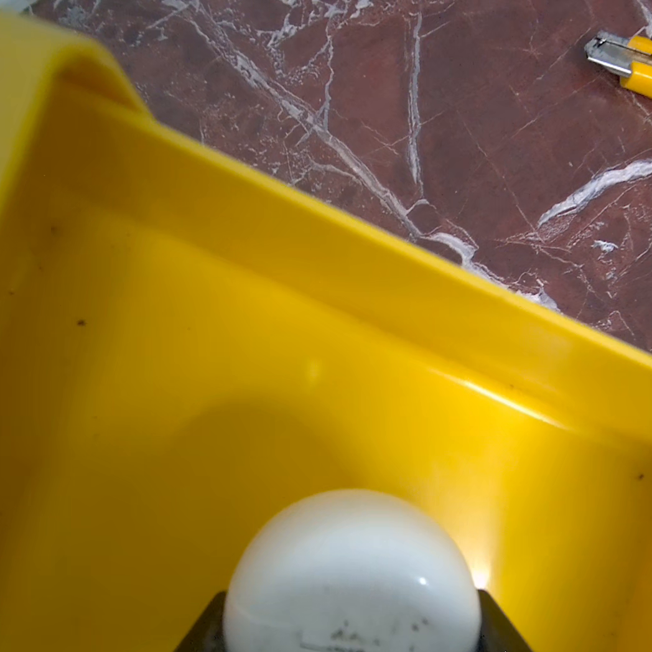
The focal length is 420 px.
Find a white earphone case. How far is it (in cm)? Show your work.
Location: (351, 619)
Endpoints: (223, 617), (481, 617)
Span in pixels = 481 - 223 = 258 px
Actual span ~ 4.7 cm
Distance from the camera = focal length * actual span / span in pixels = 420 * 4.7 / 258 = 7.7 cm
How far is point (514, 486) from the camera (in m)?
0.12
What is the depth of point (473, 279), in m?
0.06
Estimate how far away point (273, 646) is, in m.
0.07
